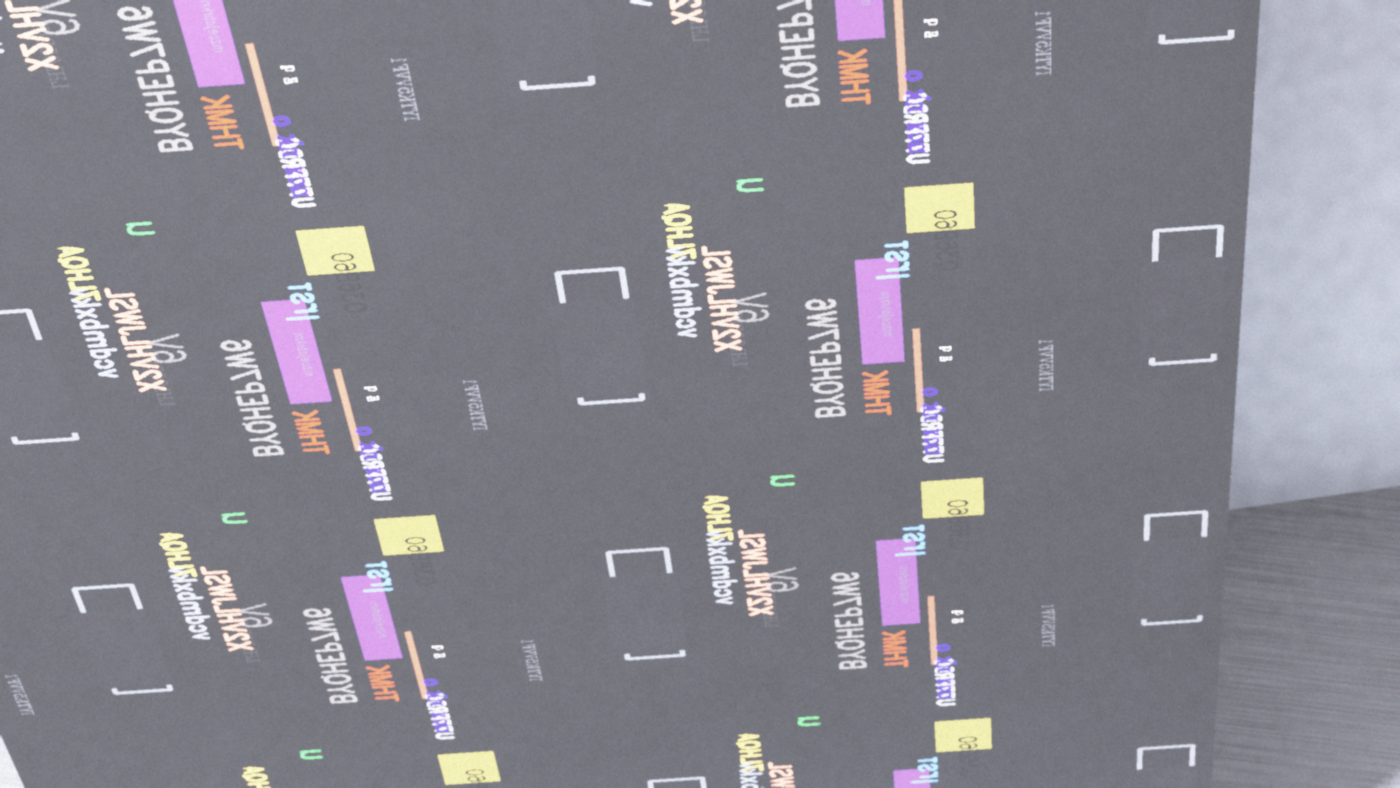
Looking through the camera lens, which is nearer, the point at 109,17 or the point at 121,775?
the point at 109,17

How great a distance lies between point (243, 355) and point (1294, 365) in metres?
0.235

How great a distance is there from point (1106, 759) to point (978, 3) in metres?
0.210

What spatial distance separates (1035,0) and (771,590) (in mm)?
150

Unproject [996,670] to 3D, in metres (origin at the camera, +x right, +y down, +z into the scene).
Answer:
(0.044, 0.041, 0.701)

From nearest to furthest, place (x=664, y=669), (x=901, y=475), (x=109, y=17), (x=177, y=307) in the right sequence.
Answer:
(x=109, y=17) < (x=177, y=307) < (x=901, y=475) < (x=664, y=669)

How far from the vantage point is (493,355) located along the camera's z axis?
2.017ft

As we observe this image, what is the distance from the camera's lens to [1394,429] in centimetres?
80.8

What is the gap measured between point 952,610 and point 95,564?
0.408 feet

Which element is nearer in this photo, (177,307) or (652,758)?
(177,307)

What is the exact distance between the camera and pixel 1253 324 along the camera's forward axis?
0.771 metres

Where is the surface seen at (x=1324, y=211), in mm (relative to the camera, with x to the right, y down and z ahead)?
(99, -29, 743)

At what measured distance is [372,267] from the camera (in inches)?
23.40

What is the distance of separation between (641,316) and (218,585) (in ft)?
0.305

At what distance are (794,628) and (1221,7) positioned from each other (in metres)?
0.163

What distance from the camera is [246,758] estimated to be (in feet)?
2.351

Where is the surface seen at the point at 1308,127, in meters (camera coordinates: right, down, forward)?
(0.094, -0.041, 0.721)

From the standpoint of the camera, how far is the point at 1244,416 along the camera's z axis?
79.8 cm

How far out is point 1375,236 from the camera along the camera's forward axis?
2.467ft

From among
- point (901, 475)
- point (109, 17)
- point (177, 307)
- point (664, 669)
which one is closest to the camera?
point (109, 17)

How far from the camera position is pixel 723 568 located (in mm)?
669

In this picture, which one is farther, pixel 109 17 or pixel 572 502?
pixel 572 502

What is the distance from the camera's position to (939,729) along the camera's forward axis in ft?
2.354
